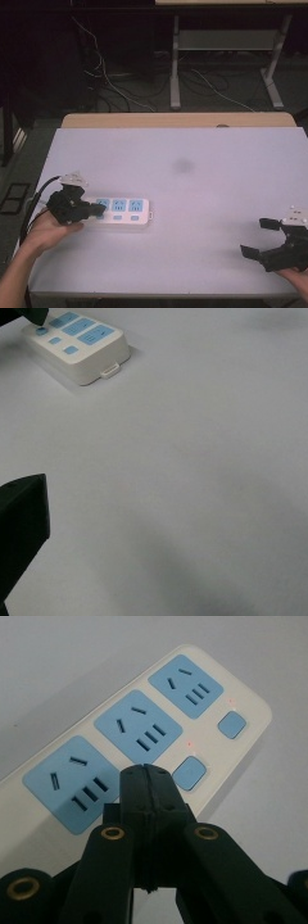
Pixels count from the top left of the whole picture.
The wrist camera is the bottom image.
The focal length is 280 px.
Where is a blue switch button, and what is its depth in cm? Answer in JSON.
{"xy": [190, 773], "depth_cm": 13.5}
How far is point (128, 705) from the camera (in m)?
0.142
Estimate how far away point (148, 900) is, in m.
0.136
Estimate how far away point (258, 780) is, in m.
0.176
